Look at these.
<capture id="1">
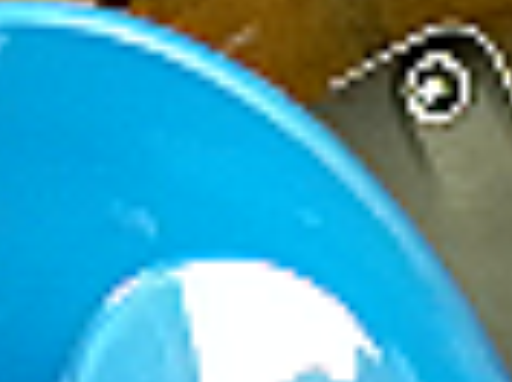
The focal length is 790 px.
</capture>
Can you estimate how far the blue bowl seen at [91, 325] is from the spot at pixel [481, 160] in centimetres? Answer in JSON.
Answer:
{"answer_cm": 45.3}
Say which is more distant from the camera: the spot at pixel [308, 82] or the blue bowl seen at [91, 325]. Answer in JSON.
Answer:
{"answer": "spot at pixel [308, 82]"}
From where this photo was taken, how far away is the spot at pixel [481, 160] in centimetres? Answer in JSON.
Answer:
{"answer_cm": 60.2}
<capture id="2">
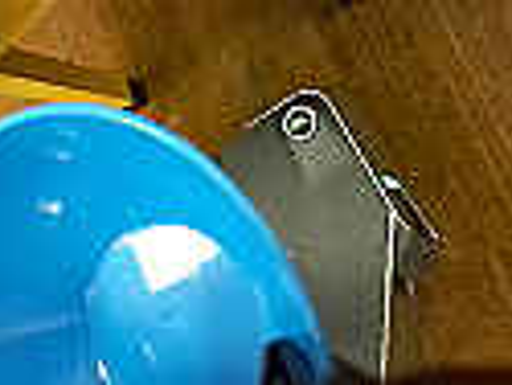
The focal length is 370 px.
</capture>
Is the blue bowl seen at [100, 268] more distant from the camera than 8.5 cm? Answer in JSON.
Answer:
{"answer": true}
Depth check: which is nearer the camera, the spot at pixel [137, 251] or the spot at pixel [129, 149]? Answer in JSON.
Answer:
{"answer": "spot at pixel [129, 149]"}
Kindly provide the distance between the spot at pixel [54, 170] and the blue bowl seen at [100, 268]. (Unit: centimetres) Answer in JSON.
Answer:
{"answer_cm": 6.4}
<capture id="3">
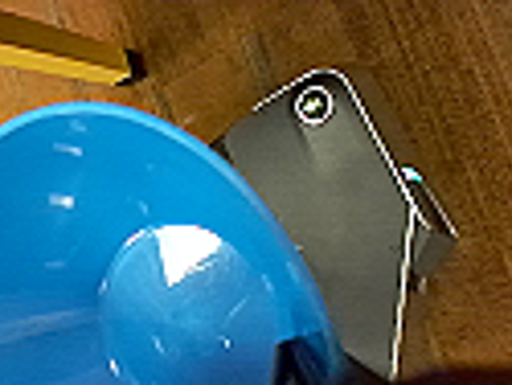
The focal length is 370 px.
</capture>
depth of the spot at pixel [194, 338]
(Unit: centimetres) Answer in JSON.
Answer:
{"answer_cm": 17.1}
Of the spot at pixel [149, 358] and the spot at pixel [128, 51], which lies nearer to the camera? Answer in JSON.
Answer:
{"answer": "spot at pixel [149, 358]"}
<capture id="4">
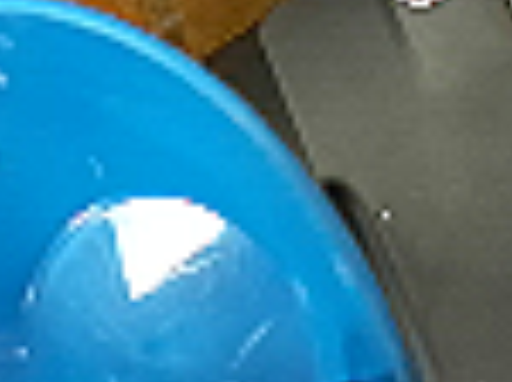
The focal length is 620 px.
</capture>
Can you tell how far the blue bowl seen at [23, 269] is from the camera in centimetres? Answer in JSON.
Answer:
{"answer_cm": 19.6}
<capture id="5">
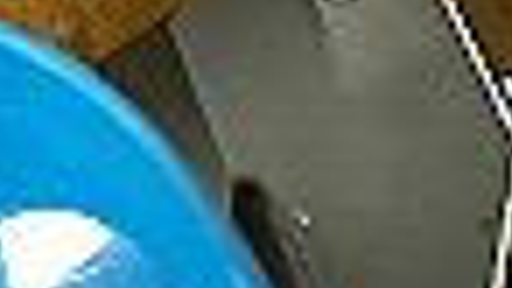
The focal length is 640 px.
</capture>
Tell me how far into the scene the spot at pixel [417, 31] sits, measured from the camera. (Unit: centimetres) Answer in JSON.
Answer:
{"answer_cm": 49.9}
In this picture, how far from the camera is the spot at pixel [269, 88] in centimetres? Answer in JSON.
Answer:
{"answer_cm": 55.6}
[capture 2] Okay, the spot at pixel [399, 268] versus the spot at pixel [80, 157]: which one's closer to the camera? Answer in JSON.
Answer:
{"answer": "spot at pixel [80, 157]"}
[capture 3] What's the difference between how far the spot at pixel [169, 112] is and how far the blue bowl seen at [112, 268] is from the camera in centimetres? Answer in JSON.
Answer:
{"answer_cm": 83.3}
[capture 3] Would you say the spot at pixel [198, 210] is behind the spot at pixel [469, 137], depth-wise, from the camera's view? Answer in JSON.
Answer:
{"answer": false}
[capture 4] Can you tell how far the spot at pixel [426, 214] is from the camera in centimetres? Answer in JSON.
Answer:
{"answer_cm": 52.3}
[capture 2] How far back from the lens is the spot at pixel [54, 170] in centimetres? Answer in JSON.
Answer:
{"answer_cm": 15.3}
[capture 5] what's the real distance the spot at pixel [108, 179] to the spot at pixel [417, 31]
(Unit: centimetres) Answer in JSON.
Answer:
{"answer_cm": 39.7}
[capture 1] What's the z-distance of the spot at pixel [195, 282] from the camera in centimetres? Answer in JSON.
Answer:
{"answer_cm": 19.7}
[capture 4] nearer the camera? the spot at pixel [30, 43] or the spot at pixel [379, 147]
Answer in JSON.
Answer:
{"answer": "spot at pixel [30, 43]"}
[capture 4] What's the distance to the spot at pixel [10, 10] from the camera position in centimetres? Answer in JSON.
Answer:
{"answer_cm": 12.1}
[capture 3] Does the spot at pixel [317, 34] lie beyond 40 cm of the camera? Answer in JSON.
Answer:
{"answer": true}
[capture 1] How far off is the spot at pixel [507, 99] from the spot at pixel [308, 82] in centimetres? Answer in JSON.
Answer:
{"answer_cm": 45.9}
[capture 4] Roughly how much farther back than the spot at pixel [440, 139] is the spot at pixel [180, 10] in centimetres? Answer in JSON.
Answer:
{"answer_cm": 46.8}
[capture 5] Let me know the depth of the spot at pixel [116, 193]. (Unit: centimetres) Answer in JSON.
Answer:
{"answer_cm": 15.0}
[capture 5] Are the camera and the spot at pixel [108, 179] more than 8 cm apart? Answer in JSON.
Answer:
{"answer": true}
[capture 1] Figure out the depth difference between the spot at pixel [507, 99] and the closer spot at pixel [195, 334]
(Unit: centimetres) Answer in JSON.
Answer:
{"answer_cm": 39.1}
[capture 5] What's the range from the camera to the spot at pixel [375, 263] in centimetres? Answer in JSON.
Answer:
{"answer_cm": 51.9}
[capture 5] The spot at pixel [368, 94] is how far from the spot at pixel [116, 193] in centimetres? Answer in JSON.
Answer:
{"answer_cm": 39.1}
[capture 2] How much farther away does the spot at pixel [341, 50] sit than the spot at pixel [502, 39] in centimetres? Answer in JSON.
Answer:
{"answer_cm": 12.7}
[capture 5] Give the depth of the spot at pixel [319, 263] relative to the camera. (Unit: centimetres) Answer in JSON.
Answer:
{"answer_cm": 53.8}
